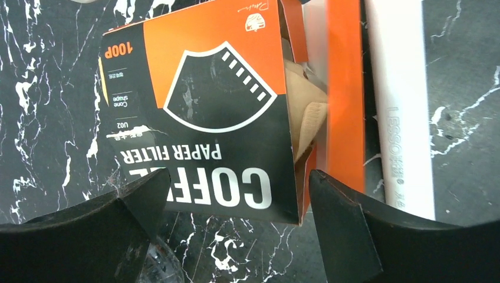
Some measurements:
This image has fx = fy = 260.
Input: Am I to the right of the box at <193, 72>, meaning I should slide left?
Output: Yes.
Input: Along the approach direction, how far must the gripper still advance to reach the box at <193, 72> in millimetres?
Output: Roughly 47 millimetres.
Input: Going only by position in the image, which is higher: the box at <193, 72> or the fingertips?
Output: The box at <193, 72>.
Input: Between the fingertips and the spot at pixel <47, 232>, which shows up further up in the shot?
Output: The fingertips.
